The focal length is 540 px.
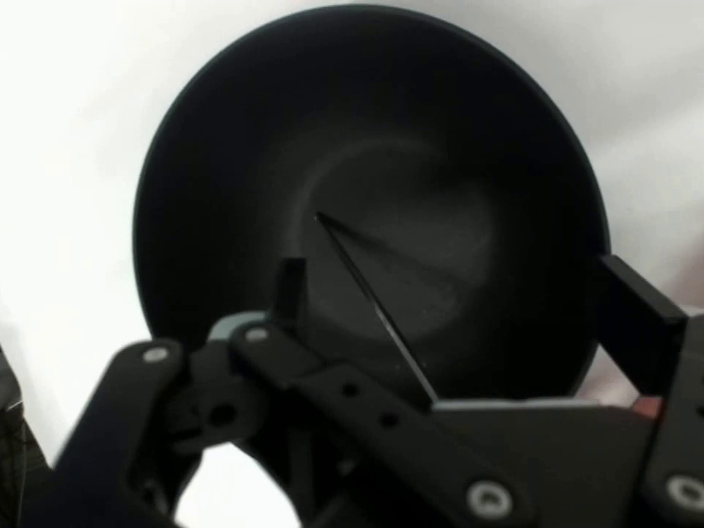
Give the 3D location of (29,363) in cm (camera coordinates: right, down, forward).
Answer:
(-21.9, 6.8, 37.2)

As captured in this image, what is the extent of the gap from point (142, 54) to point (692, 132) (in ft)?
0.897

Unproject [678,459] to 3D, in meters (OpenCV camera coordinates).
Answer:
(0.043, 0.026, 0.070)

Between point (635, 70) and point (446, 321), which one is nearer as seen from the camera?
point (635, 70)

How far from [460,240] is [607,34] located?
0.095m

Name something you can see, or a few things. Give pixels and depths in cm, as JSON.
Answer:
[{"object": "shaft", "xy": [374, 304], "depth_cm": 24.8}]

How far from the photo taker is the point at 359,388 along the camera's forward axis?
90 mm

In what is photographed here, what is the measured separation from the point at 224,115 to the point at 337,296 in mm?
96

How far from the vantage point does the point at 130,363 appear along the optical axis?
10.6 cm

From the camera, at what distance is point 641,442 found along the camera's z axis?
76 mm

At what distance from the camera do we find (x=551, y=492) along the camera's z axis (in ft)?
0.247

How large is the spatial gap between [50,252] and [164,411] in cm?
30.4

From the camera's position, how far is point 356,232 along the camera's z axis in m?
0.250

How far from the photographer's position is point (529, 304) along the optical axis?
0.211 metres

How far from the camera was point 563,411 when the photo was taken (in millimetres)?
92

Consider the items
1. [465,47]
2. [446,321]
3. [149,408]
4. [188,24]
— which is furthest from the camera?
[188,24]

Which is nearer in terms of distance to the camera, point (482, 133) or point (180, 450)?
point (180, 450)

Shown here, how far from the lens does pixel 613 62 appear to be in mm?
199
